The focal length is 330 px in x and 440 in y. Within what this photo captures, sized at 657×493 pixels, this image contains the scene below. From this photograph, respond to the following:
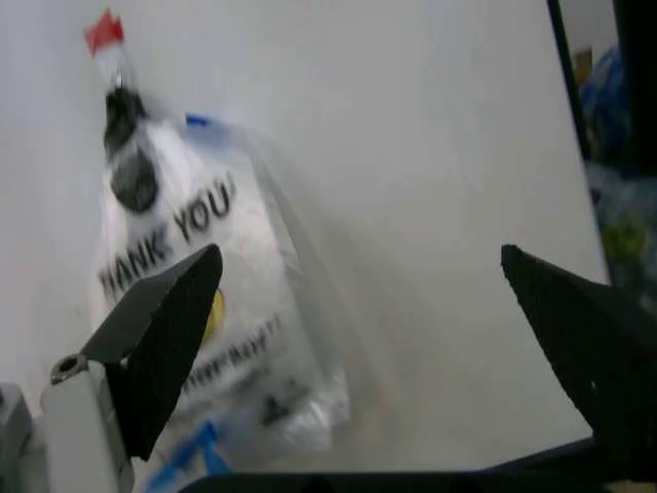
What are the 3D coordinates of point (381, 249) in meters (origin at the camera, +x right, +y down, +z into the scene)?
(0.071, 0.000, 0.442)

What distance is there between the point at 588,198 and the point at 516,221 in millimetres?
82

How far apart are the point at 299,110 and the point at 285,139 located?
3.3 centimetres

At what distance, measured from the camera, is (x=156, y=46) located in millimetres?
442

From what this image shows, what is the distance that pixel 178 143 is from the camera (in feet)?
1.393

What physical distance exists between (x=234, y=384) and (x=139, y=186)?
0.234 metres

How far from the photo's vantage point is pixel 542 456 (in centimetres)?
45.8

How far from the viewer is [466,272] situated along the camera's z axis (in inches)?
16.92

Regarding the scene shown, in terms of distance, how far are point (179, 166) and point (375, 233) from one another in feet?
0.860

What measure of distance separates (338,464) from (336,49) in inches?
17.64

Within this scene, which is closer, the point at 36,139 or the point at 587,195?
the point at 587,195

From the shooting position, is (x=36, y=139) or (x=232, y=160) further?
(x=36, y=139)

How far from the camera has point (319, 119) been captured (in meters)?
0.424

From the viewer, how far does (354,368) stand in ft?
1.566

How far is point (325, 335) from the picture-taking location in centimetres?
44.0

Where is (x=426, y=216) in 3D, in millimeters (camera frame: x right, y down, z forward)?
(126, -32, 425)

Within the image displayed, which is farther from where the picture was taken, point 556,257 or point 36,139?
point 36,139

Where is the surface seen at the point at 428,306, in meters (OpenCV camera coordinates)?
(0.135, 0.058, 0.446)

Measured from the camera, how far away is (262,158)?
1.452 ft

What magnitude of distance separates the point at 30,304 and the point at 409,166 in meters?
0.657

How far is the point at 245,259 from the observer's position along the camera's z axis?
40.6 centimetres
